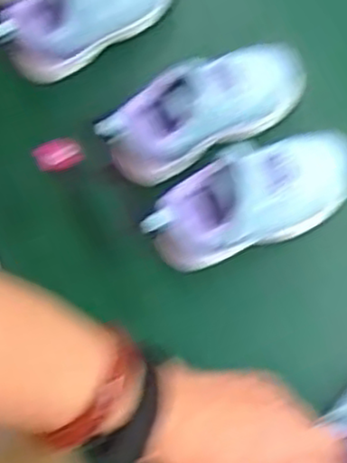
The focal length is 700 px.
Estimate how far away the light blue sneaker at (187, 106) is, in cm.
55.0
